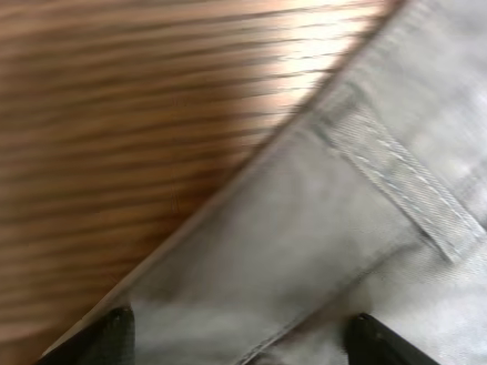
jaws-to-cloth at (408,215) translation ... right by 5 cm, up by 3 cm, forward by 1 cm
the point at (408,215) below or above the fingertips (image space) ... above
